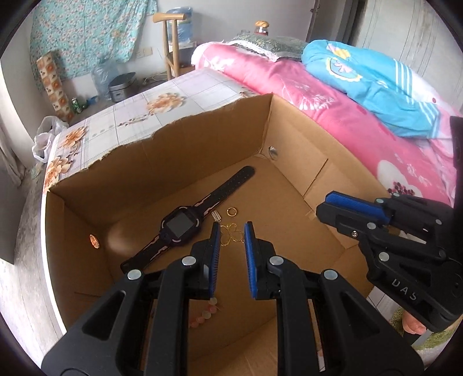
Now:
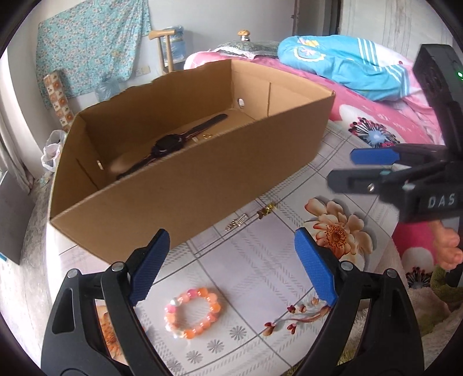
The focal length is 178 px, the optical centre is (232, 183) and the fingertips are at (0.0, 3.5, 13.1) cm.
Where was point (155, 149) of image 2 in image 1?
[165, 234]
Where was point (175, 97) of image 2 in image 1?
[187, 151]
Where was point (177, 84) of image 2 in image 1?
[190, 133]
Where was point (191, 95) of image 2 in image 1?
[210, 145]
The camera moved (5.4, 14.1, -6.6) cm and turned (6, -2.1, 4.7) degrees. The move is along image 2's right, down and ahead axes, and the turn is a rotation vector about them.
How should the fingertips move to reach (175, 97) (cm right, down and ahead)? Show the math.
Same point in image 1: (187, 151)
Lens distortion: too large to triangulate
Depth ≈ 27.8 cm
Right of the camera ≈ -10.2 cm
Down from the camera ≈ -15.3 cm
Offset = (right, down, depth) - fingertips = (-10.2, -15.3, 27.8) - (0.0, 3.5, 13.1) = (-10.2, -18.8, 14.7) cm
Between the fingers? no
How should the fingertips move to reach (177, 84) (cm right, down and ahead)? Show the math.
Same point in image 1: (190, 133)
Lens distortion: too large to triangulate
Depth ≈ 26.4 cm
Right of the camera ≈ -9.6 cm
Down from the camera ≈ -17.2 cm
Offset = (right, down, depth) - fingertips = (-9.6, -17.2, 26.4) - (0.0, 3.5, 13.1) = (-9.6, -20.7, 13.3) cm
Between the fingers? no
